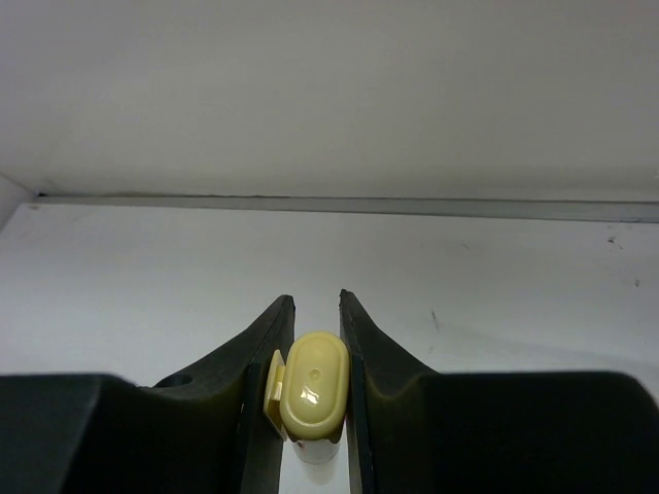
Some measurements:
What's the camera's distance to the surface at (x=247, y=312)? Roughly is fine. Tell me briefly.
The surface at (x=247, y=312) sits 48 cm from the camera.
For this image, determine the depth of the surface at (x=253, y=219). Roughly is fine. Tell me briefly.
From the viewpoint of this photo, the surface at (x=253, y=219) is 55 cm away.
Please tell me the depth of the surface at (x=418, y=232) as seen from the camera. Roughly is fine. Tell me briefly.
The z-distance from the camera to the surface at (x=418, y=232) is 45 cm.
need distance the surface at (x=418, y=232) to the surface at (x=253, y=219)
Roughly is fine. Tell me briefly.
Measured point to point, the surface at (x=418, y=232) and the surface at (x=253, y=219) are 22 cm apart.
